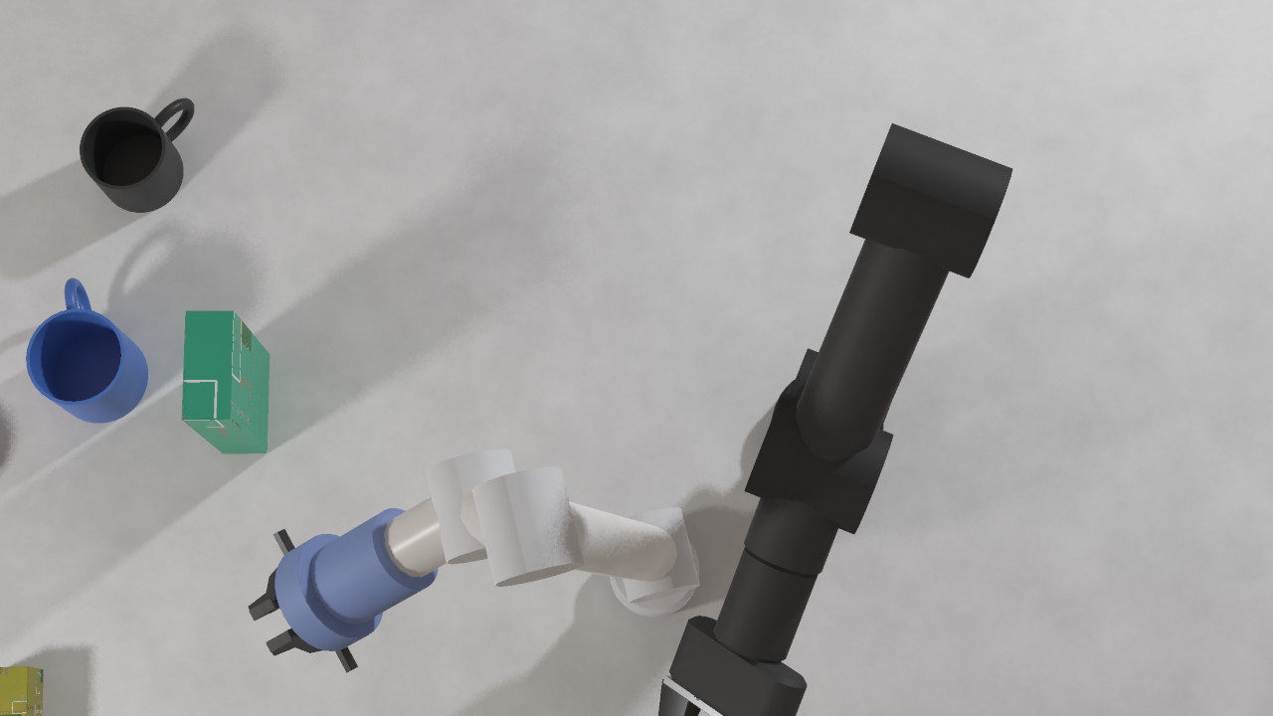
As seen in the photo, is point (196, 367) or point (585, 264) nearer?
point (196, 367)

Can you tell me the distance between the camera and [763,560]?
145.3cm

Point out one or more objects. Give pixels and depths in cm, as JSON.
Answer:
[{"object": "box", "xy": [225, 382], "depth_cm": 173.5}]

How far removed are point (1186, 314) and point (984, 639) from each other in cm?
34.3

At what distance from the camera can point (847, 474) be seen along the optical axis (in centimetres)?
142.3

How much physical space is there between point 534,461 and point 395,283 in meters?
0.20

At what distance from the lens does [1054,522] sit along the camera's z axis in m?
1.89

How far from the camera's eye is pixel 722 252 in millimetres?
1937

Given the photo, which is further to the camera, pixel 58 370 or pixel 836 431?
pixel 58 370

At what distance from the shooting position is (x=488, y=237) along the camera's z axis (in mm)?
1940

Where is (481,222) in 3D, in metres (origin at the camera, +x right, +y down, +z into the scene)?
(-0.138, -0.121, 1.943)

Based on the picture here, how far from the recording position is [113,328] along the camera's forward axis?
1832mm

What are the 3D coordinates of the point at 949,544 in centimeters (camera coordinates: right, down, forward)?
(27.1, 16.2, 188.4)

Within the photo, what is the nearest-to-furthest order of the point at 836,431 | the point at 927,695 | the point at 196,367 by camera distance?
the point at 836,431 < the point at 196,367 < the point at 927,695

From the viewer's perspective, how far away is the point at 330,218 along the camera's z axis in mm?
1944

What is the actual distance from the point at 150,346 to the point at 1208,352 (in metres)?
0.94

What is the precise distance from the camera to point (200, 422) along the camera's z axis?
174.2cm

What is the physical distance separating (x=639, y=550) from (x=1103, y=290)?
22.15 inches
